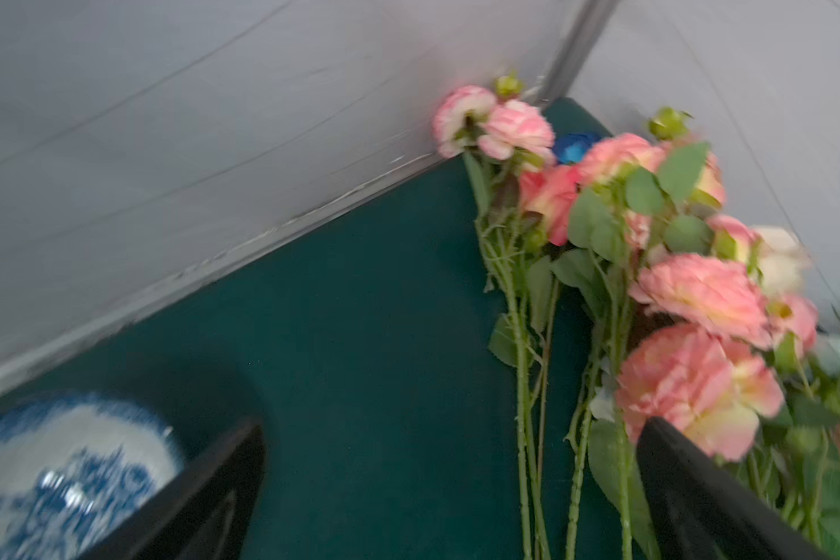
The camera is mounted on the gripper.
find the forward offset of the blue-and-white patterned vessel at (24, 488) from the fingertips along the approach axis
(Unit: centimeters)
roughly 4.5 centimeters

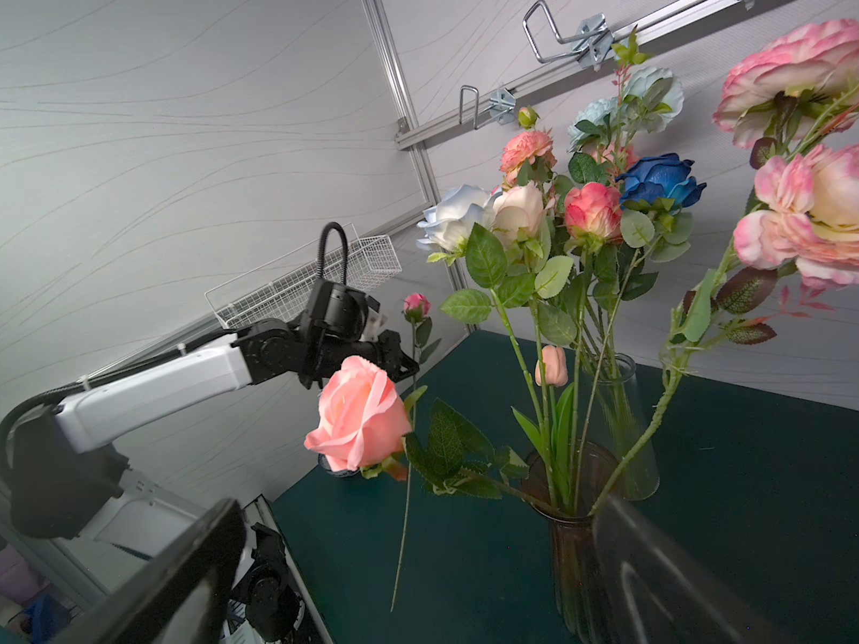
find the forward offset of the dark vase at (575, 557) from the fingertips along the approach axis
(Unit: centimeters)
roughly 16.6 centimeters

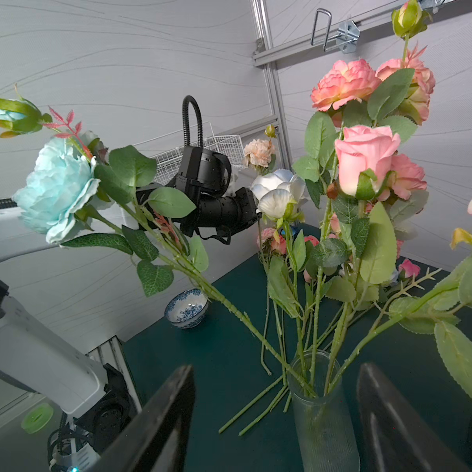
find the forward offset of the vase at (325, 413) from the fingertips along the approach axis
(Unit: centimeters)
roughly 12.7 centimeters

